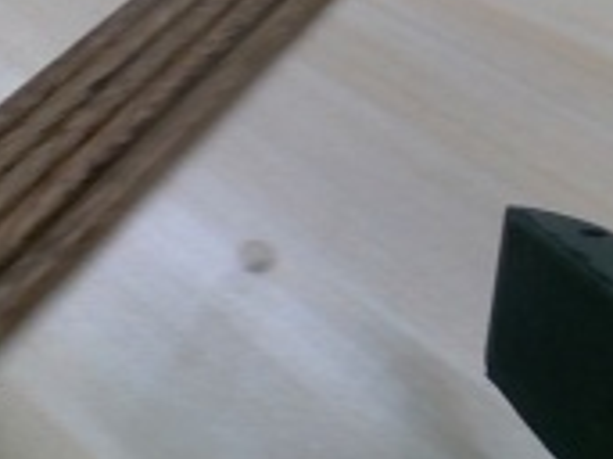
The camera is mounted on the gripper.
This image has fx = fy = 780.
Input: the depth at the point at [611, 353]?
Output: 8.3 cm
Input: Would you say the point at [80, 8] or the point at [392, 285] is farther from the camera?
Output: The point at [80, 8]
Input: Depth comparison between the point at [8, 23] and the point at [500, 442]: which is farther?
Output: The point at [8, 23]
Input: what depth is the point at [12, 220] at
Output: 12.8 cm
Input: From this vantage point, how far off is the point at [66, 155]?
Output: 13.5 cm
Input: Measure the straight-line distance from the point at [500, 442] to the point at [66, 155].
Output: 8.5 cm
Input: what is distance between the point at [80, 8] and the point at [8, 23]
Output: 1.5 cm
